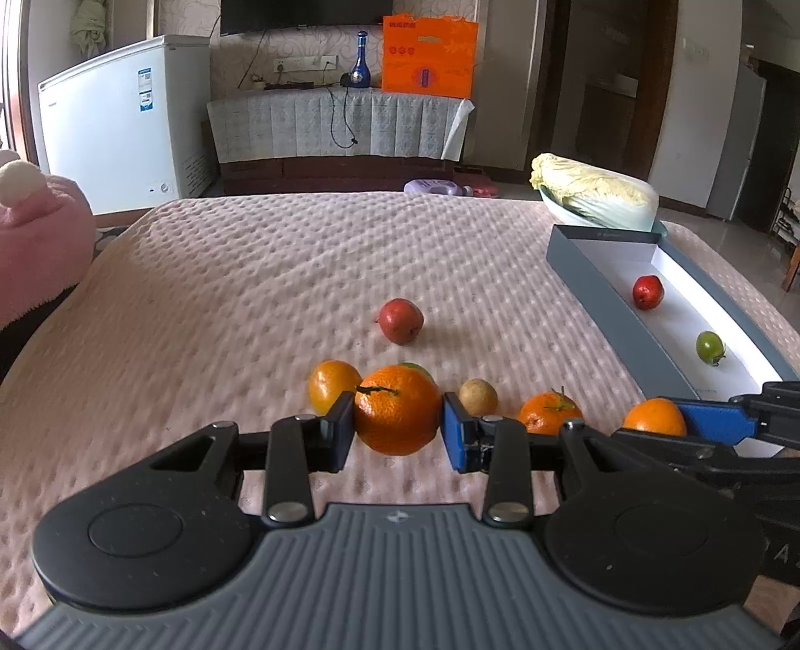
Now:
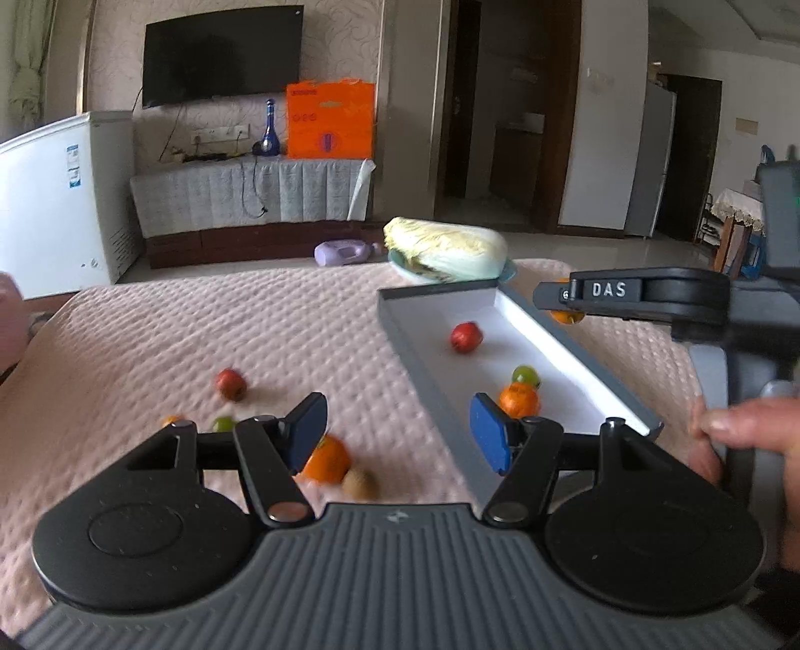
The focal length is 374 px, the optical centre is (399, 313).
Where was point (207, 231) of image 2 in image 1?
[290, 159]
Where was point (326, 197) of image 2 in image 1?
[420, 134]
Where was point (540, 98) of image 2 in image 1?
[630, 62]
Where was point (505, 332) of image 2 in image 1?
[672, 294]
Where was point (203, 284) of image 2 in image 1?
[323, 199]
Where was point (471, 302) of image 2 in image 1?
[635, 255]
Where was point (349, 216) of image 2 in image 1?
[443, 155]
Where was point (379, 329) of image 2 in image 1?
[550, 270]
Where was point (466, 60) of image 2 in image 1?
[558, 14]
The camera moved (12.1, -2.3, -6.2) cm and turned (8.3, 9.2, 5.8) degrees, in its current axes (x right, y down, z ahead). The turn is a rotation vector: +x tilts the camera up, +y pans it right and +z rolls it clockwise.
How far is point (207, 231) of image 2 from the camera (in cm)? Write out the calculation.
Same point in image 1: (290, 159)
Lens distortion: too large to triangulate
Depth by eye ≈ 166.4 cm
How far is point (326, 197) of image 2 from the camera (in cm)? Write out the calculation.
Same point in image 1: (420, 134)
Lens distortion: too large to triangulate
Depth by eye ≈ 174.5 cm
